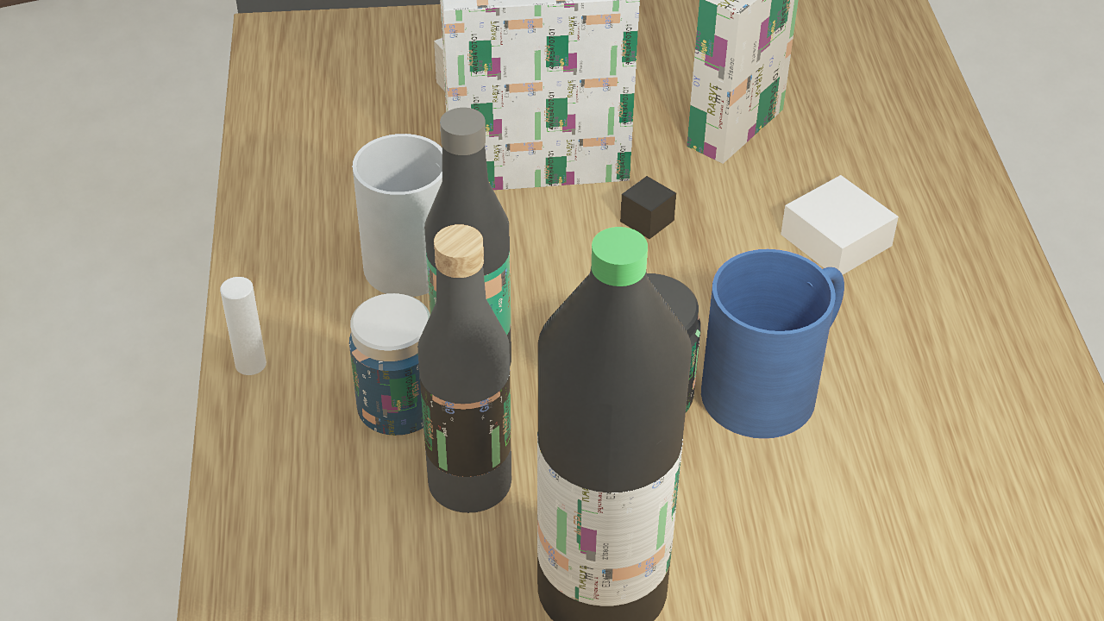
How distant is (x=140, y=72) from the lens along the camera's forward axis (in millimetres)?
2736

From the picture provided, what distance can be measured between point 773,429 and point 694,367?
74 mm

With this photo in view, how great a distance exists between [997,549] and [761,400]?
19.1 centimetres

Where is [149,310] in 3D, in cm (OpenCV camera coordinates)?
(-59.6, 0.1, 231.9)

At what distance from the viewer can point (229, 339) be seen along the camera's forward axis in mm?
1219

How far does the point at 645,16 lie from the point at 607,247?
744mm

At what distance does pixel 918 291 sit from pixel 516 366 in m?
0.33

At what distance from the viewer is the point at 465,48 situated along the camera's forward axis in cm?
123.9

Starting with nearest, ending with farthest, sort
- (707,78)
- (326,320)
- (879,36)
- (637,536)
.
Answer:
(637,536) → (326,320) → (707,78) → (879,36)

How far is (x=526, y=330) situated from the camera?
1228 millimetres

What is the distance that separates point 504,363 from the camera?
1016 mm

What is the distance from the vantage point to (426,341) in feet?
3.30

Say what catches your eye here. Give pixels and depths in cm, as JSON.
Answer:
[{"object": "cube", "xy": [648, 207], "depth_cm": 128.4}, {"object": "box", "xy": [838, 225], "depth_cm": 126.7}]

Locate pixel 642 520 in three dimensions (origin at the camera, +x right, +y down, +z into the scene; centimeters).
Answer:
(5.4, 12.6, 94.3)

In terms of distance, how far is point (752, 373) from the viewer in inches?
43.50

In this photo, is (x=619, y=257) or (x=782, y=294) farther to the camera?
(x=782, y=294)

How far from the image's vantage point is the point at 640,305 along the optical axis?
33.46 inches

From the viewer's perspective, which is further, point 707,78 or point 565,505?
point 707,78
